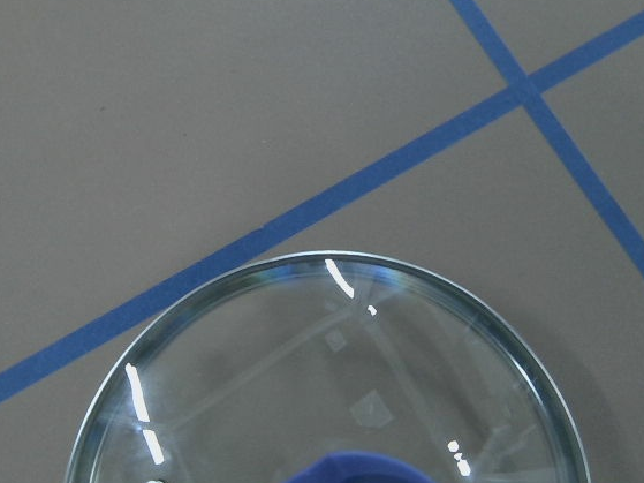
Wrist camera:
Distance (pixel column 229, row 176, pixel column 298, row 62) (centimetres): 6.0
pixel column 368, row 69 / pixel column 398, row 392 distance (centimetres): 13.9
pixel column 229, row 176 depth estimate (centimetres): 22.5
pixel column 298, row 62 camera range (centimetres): 23.7
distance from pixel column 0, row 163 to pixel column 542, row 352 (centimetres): 23.7
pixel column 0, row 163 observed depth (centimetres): 21.8
